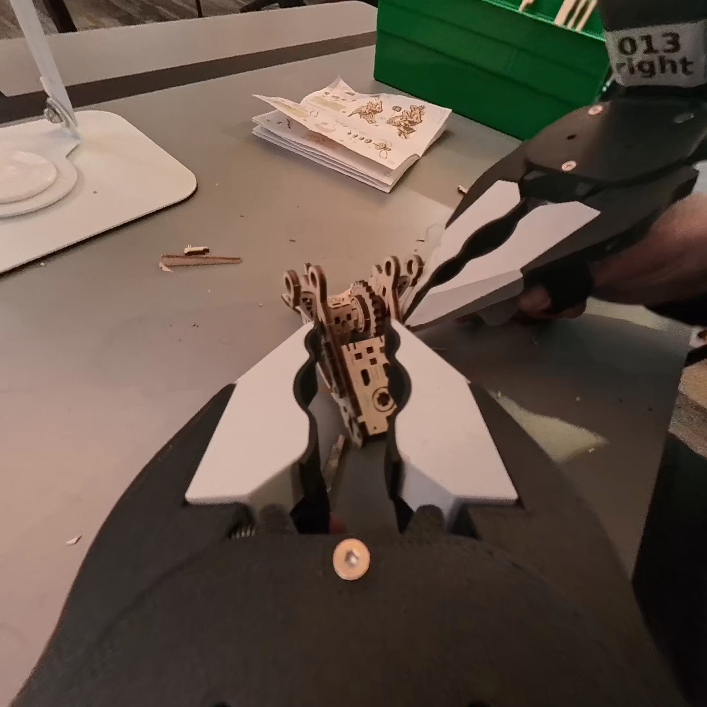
### Estimate the distance from the camera to the wooden model at [355, 344]. Measure in mm. Leave out the unit.
151

### At what distance from the camera does the point at [78, 579] appear, in mm? Leave out the unit.
50

### hey which is further back, the point at [186, 576] or the point at [10, 630]
point at [10, 630]

### Estimate how far from the lens the point at [448, 682] is. Measure in mm. Leave out the unit.
38

